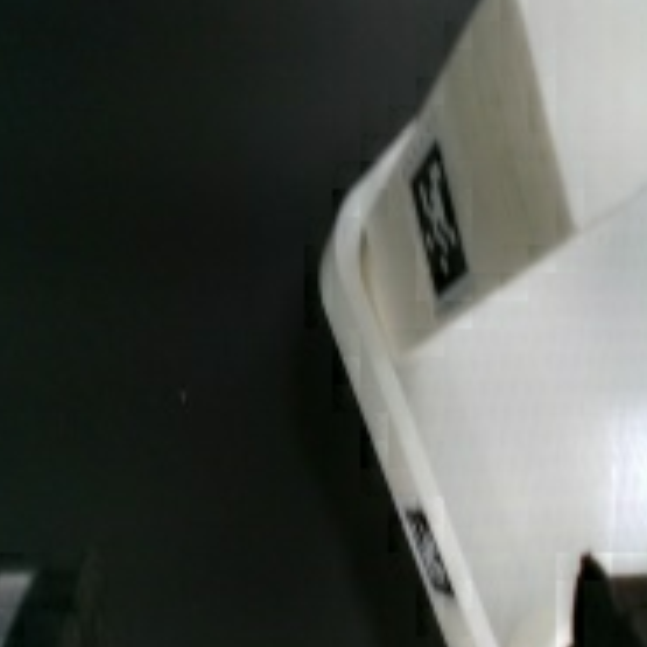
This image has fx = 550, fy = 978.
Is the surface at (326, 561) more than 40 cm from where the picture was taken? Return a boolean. false
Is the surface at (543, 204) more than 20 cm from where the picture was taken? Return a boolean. false
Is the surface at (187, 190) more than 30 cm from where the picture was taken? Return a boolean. false
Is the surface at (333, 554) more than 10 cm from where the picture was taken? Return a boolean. true
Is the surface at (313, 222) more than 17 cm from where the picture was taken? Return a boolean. true
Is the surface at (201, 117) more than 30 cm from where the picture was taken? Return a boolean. false
